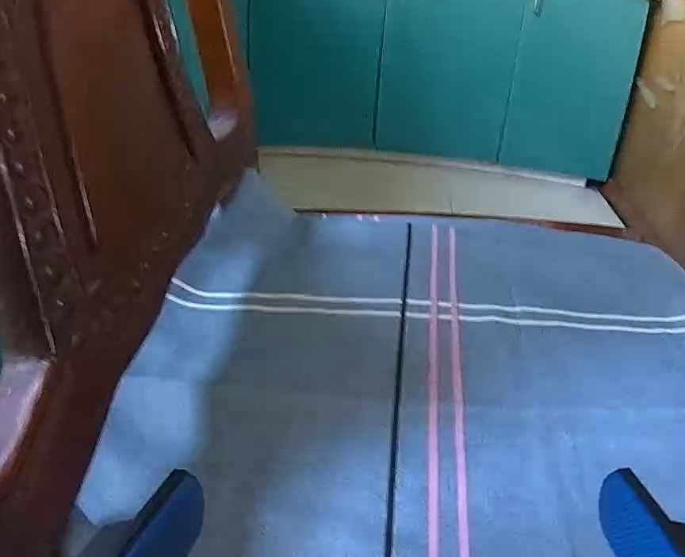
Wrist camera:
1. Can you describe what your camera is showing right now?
I see a grey-blue cloth with white, pink and black stripes spread over a flat surface, with carved dark brown wood along the left. Beyond it are a pale floor and green panels that look like cabinet doors. The blue tips of my gripper show at the bottom left and bottom right.
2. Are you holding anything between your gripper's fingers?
No, nothing is held.
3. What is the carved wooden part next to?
It is next to the striped grey-blue cloth.
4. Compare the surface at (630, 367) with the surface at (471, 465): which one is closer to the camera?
surface at (471, 465)
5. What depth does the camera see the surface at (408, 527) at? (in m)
0.201
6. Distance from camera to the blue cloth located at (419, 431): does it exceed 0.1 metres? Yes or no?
Yes
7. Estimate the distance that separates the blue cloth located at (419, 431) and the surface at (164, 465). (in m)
0.137
